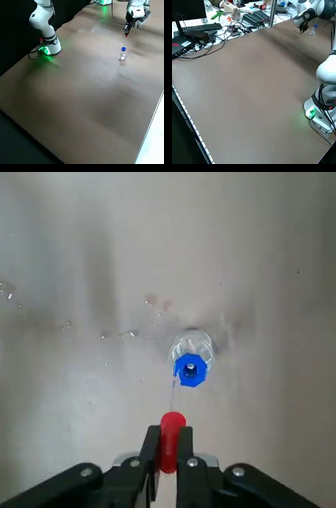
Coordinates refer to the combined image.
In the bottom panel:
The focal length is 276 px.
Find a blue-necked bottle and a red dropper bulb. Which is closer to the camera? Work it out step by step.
Blue-necked bottle: pixel (190, 368), depth ≈ 30.1 cm
Red dropper bulb: pixel (172, 429), depth ≈ 15.1 cm
Comparison: 15.1 < 30.1
Answer: red dropper bulb
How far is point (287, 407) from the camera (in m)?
0.402
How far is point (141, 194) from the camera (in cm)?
35.6
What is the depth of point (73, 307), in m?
0.393
